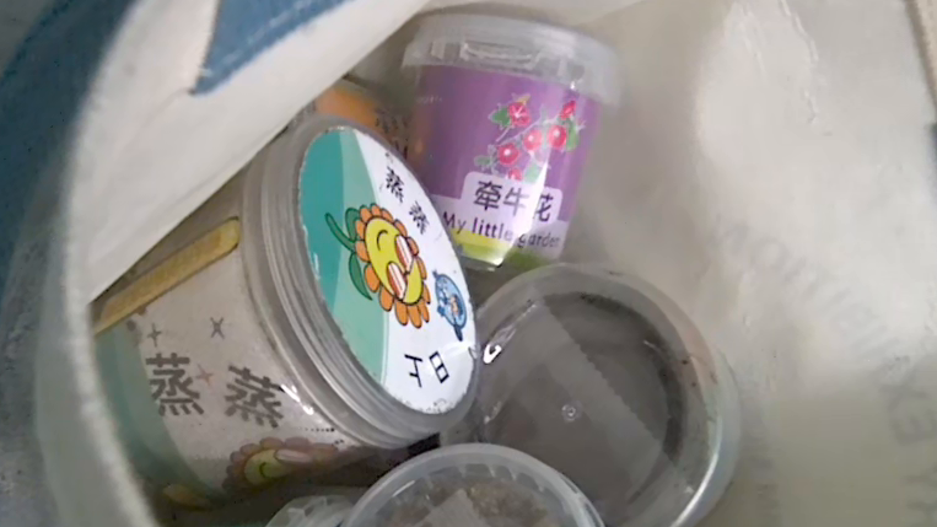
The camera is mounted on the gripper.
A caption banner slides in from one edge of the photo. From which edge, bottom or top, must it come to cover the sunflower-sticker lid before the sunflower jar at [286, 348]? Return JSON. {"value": "top"}
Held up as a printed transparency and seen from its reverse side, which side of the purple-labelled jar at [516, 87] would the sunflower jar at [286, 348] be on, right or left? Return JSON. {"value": "right"}
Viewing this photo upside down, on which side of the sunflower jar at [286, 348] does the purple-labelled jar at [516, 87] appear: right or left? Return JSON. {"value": "left"}
